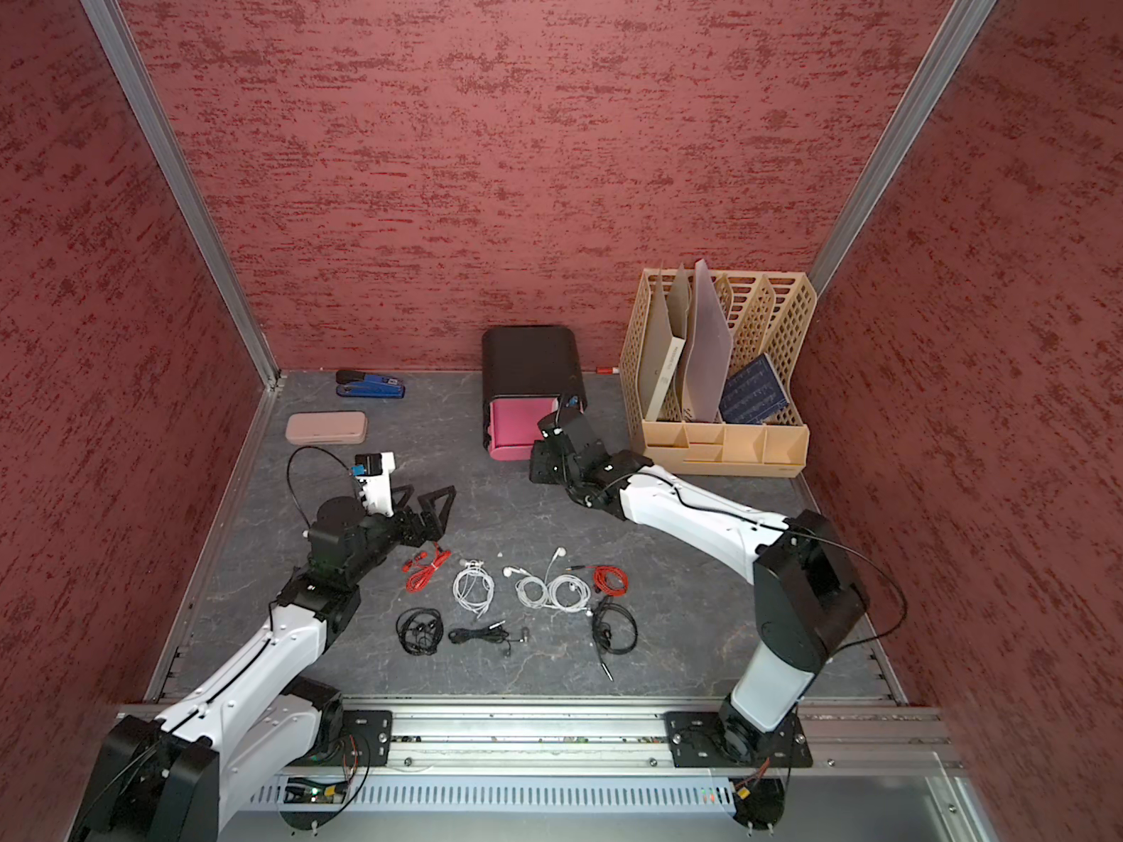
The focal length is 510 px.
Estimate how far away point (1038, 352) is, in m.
0.638
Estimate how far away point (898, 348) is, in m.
0.860
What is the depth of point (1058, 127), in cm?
62.0
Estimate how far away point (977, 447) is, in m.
0.719
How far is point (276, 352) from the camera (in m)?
1.228
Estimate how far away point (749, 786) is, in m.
0.724
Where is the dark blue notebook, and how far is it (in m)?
(754, 394), 1.035 m
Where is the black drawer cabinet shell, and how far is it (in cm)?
(521, 362), 105.6 cm
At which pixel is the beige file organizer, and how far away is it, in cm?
(769, 312), 102.4 cm
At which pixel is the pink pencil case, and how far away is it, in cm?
(306, 427), 110.4 cm
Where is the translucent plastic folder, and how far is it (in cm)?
(708, 358), 103.9 cm
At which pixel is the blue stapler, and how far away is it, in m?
(361, 385), 1.186 m
